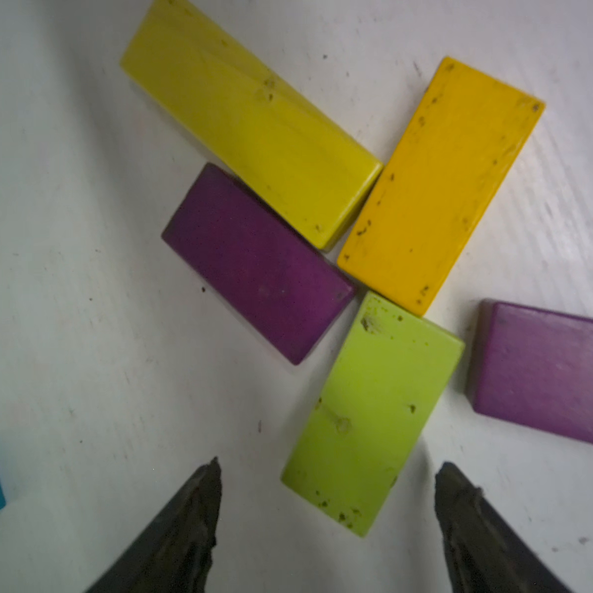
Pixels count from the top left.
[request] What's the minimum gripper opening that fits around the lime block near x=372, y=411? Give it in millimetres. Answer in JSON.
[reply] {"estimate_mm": 30}
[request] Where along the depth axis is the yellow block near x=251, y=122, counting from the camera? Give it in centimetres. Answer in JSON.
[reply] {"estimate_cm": 9.9}
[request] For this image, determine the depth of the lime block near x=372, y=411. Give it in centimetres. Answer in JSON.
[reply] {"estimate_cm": 9.7}
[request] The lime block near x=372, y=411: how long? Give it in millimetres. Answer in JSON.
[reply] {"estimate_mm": 62}
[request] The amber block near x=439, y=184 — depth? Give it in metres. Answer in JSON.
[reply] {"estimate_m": 0.089}
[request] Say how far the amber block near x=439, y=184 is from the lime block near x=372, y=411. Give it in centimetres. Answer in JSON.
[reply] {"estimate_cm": 6.2}
